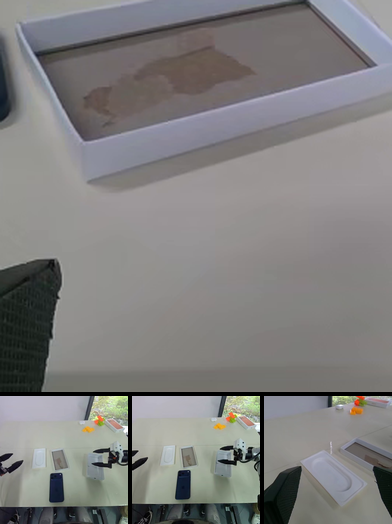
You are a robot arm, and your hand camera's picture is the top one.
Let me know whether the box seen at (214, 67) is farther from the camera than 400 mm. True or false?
false
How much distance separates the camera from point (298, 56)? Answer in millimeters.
That's 313 mm.
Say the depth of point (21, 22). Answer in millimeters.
Maybe 296 mm.
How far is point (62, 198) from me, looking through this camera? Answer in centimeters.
It's about 24.2 cm away.
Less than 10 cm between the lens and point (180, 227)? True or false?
false
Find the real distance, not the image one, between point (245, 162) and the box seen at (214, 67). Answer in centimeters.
Straight line: 6.9 cm.
